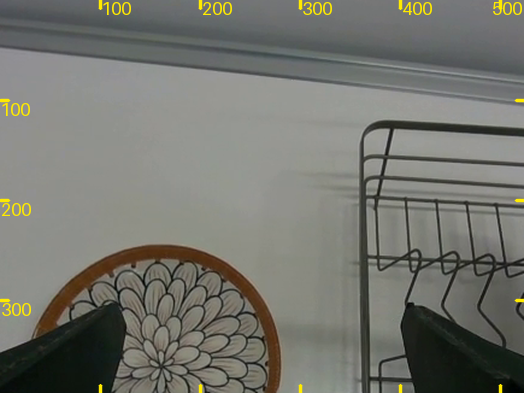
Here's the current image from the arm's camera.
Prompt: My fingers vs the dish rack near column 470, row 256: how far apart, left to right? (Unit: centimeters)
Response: 19.4cm to the right

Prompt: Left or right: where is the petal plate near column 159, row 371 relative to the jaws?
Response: left

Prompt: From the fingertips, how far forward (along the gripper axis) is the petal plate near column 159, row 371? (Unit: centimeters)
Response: roughly 10.4cm

